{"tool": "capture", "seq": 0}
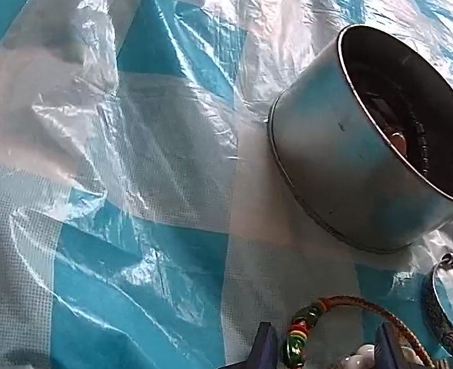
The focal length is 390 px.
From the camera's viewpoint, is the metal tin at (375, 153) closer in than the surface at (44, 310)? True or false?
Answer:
false
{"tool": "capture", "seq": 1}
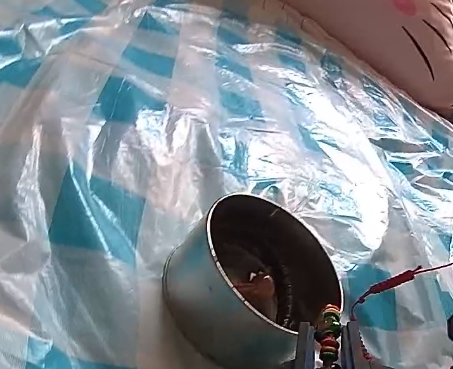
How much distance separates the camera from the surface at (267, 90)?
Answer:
20.0 inches
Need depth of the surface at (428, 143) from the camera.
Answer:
27.6 inches
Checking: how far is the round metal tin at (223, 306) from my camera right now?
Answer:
7.1 inches
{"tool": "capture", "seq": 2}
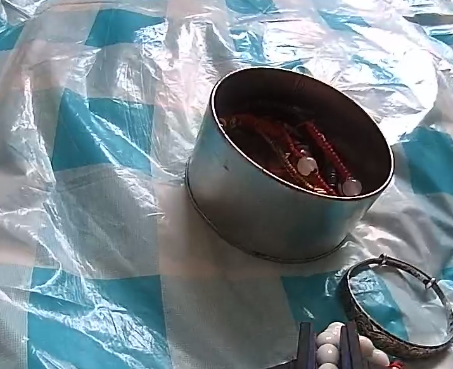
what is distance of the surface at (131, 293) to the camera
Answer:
5.9 inches
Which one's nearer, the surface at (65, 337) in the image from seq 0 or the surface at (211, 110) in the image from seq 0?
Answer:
the surface at (65, 337) in the image from seq 0
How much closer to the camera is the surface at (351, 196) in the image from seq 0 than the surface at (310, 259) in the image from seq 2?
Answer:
1.8 inches
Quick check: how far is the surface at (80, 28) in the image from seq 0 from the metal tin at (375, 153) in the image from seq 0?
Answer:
4.9 inches
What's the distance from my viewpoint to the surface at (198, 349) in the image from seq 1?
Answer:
7.7 inches
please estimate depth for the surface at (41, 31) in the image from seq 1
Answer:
11.9 inches
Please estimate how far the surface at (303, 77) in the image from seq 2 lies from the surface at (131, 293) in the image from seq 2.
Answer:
6.0 inches
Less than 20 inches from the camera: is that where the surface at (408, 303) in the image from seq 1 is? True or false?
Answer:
true
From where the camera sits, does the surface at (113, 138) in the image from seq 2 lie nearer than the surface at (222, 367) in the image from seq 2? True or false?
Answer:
false
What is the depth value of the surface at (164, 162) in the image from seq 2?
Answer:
8.0 inches
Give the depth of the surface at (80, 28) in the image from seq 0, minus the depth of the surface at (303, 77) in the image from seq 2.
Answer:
-3.0 inches
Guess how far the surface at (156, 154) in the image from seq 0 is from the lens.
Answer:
5.3 inches
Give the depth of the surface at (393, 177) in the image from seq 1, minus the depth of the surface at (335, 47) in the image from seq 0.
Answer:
17.0 inches
